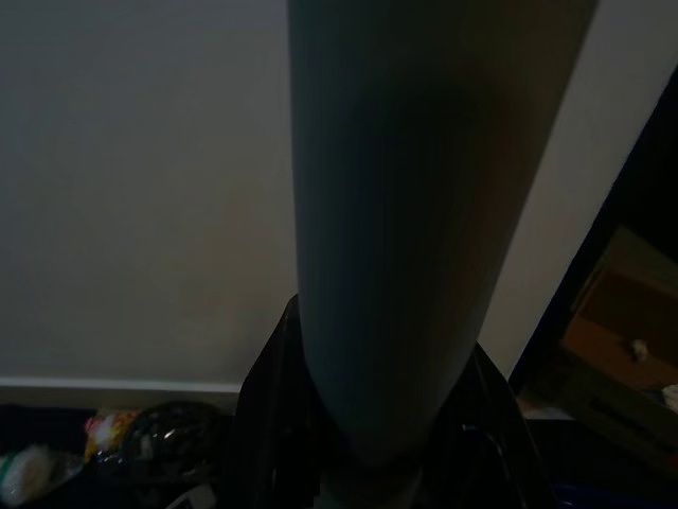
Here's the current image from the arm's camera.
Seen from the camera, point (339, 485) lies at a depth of 7 centimetres.
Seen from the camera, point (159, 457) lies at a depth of 76 centimetres.
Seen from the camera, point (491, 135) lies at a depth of 5 centimetres.
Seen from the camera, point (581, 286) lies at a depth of 62 centimetres.
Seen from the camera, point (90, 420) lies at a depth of 82 centimetres.
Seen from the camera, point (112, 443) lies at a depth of 78 centimetres.
